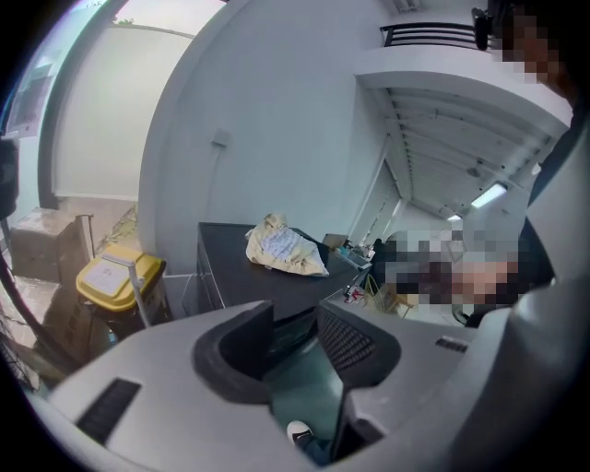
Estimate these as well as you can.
(1) Which of these two is further from the camera: point (239,153), the machine at pixel (241,277)?
Solution: point (239,153)
(2) Which of these two is further from the camera: point (362,124), point (253,235)?
Solution: point (362,124)
(3) Which of these two is further from the camera: point (284,199), point (362,205)?
Solution: point (362,205)
